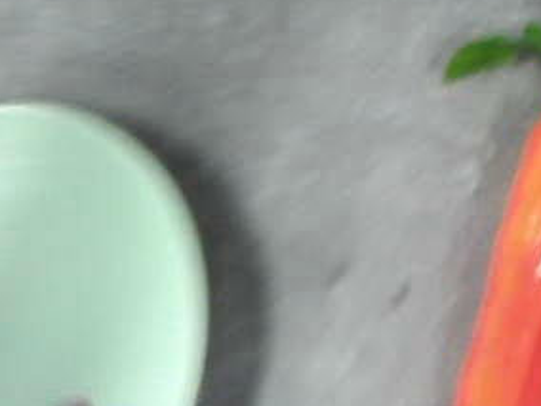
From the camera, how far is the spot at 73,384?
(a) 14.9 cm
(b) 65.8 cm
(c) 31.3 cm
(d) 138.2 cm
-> c
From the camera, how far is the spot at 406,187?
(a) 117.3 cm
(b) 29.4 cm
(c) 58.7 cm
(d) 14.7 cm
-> b
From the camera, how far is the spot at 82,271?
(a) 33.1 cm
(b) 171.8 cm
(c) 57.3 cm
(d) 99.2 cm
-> a
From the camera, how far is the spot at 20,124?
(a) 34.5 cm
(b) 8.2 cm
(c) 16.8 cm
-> a
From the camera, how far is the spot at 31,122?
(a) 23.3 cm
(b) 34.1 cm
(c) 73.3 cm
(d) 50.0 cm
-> b
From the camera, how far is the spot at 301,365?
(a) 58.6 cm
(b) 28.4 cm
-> b
